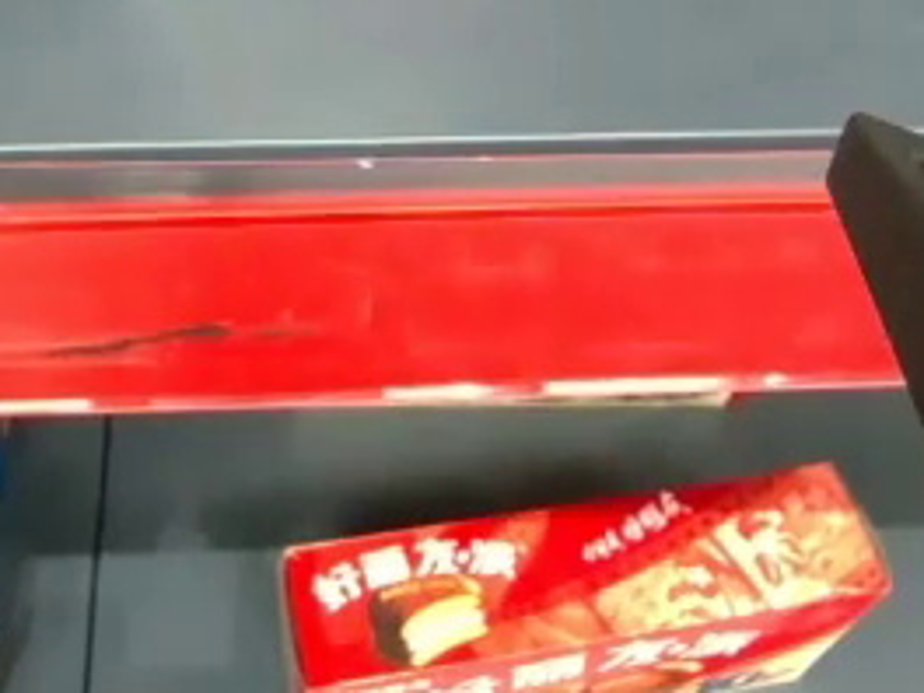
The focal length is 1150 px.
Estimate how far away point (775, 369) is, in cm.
22.4
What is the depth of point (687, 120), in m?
0.21
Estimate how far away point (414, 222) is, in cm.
20.7
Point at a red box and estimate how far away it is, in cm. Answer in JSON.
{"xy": [586, 603], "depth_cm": 46.2}
